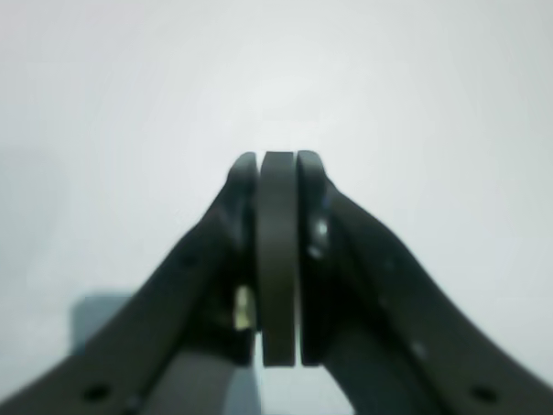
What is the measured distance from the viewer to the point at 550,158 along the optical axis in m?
0.239

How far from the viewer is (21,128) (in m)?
0.217

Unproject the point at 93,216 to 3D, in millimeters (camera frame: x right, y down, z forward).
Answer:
(-76, 4, 220)

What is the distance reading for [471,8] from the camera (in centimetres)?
23.3

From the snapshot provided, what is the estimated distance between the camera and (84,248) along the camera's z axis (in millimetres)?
220

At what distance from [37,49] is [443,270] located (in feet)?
0.664

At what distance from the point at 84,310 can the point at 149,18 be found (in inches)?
4.99

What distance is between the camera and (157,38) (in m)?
0.221

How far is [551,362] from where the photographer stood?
0.240 m

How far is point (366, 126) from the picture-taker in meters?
0.230

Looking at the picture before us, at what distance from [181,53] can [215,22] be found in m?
0.020

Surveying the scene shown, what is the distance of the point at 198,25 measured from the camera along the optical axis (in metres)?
0.222

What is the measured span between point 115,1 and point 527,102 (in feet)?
0.637

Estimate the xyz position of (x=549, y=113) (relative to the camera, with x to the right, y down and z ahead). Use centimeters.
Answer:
(13.6, -4.7, 23.8)

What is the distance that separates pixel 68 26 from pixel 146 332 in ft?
0.612

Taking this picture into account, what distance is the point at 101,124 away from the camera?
219 mm

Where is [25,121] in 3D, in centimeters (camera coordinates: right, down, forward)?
(-10.2, -3.5, 21.7)

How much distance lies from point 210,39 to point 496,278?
0.572ft
